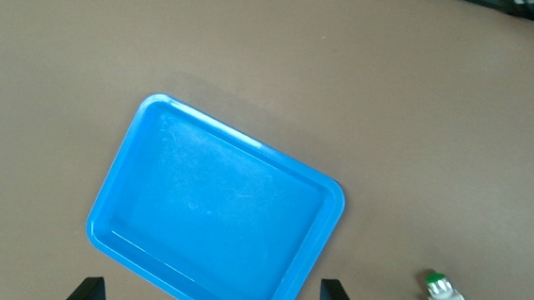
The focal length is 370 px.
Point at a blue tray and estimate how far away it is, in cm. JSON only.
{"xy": [206, 211], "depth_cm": 56.1}
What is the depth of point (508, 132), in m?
0.481
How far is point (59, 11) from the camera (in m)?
0.605
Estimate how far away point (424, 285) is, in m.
0.505
